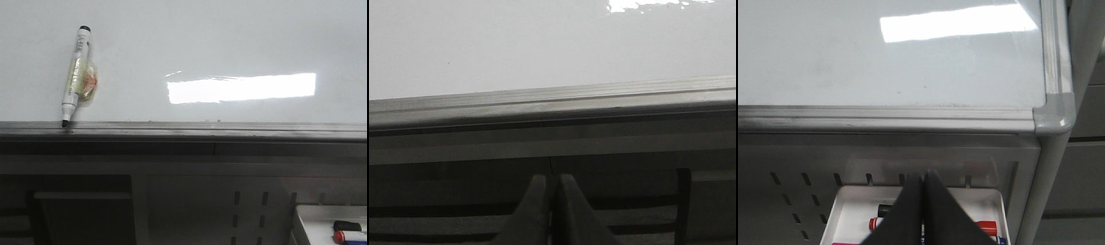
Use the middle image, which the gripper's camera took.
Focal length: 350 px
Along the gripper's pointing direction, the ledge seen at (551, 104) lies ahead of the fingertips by 12.9cm.
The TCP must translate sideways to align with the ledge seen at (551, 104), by 0.2cm right.
